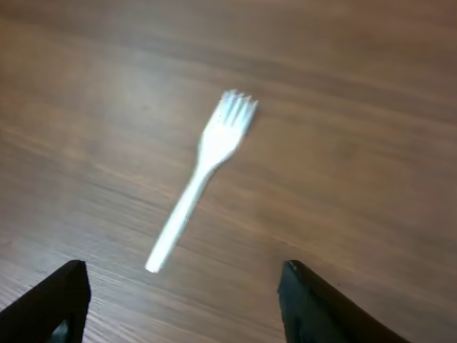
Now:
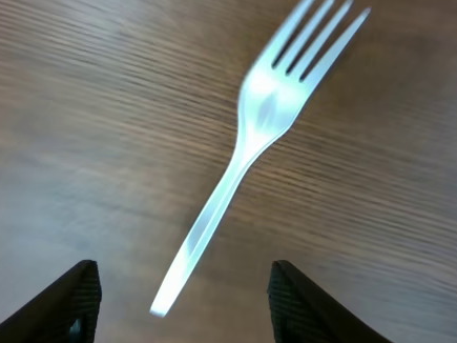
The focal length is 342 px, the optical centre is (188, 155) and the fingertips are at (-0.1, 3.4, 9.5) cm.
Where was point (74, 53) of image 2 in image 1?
[122, 114]
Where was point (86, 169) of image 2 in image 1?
[119, 174]
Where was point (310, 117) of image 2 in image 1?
[241, 154]
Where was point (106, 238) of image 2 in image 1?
[124, 215]
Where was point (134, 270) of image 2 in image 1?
[136, 237]
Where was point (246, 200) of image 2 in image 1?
[206, 198]
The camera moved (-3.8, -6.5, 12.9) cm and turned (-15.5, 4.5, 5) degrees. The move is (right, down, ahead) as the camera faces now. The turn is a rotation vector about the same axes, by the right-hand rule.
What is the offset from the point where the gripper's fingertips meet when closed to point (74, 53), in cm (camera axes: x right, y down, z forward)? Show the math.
Same point in image 1: (122, 114)
Lens distortion: small
Without the rotation = (122, 114) rotated by (15.5, -4.5, -5) degrees = (80, 21)
Parallax in y = 21 - 53 = -32 px
Pixels from centre = 21 - 155 = -134 px
Depth = (focal length × move down - pixels from centre × move ahead) / parallax = (342 × (-6.5) - (-134) × 12.9) / (-32) = (-2223 - (-1728.6)) / (-32) = -494.4 / (-32) = 15.4 cm
Right of the camera = (x - centre x) × depth / focal length = (74 - 188) × 15.4 / 342 = -5.1 cm
Down from the camera = (y - centre y) × depth / focal length = (53 - 155) × 15.4 / 342 = -4.6 cm
Offset = (right, down, depth) - fingertips = (-5.1, -4.6, 15.4) - (-0.1, 3.4, 9.5) = (-5.0, -8.0, 5.9) cm
If I closed now, would that point be between the fingertips? no
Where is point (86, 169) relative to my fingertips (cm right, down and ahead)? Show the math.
Same point in image 1: (119, 174)
Lens distortion: small
Without the rotation = (119, 174) rotated by (15.5, -4.5, -5) degrees = (87, 87)
Parallax in y = 87 - 169 = -82 px
Pixels from centre = 87 - 155 = -68 px
Depth = (focal length × move down - pixels from centre × move ahead) / parallax = (342 × (-6.5) - (-68) × 12.9) / (-82) = (-2223 - (-877.2)) / (-82) = -1345.8 / (-82) = 16.4 cm
Right of the camera = (x - centre x) × depth / focal length = (86 - 188) × 16.4 / 342 = -4.9 cm
Down from the camera = (y - centre y) × depth / focal length = (169 - 155) × 16.4 / 342 = 0.7 cm
Offset = (right, down, depth) - fingertips = (-4.9, 0.7, 16.4) - (-0.1, 3.4, 9.5) = (-4.8, -2.7, 6.9) cm
If I closed now, would that point be between the fingertips? no
